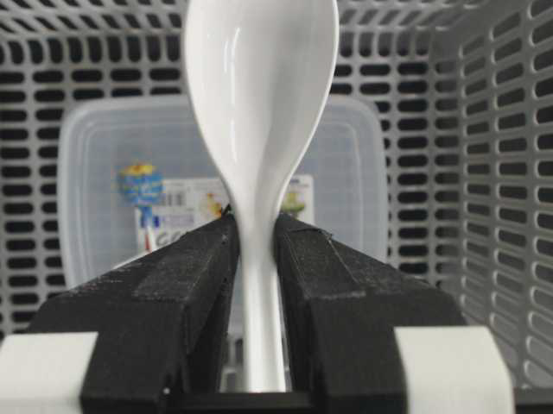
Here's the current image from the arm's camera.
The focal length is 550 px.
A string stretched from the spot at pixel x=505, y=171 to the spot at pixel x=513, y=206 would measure 1.0 inches.
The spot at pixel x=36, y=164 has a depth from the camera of 16.9 inches.
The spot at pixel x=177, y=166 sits 13.8 inches from the camera.
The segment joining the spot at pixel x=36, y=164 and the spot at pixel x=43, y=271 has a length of 3.3 inches.
